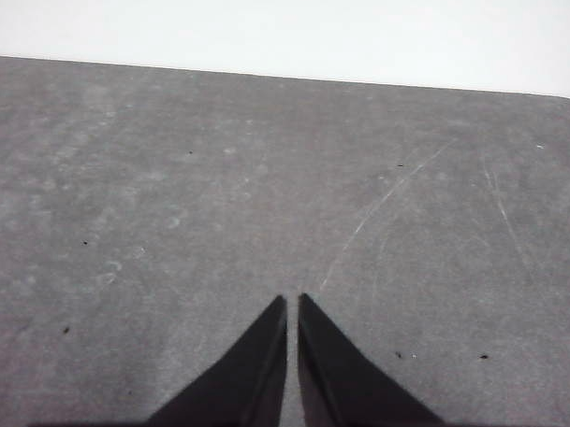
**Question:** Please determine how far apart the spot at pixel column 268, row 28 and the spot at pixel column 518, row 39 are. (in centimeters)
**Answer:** 38 centimeters.

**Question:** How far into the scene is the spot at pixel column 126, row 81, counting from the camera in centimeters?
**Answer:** 61 centimeters.

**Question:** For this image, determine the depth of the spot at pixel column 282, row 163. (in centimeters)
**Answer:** 44 centimeters.

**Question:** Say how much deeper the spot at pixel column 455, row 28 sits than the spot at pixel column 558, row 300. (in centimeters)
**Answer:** 33 centimeters.

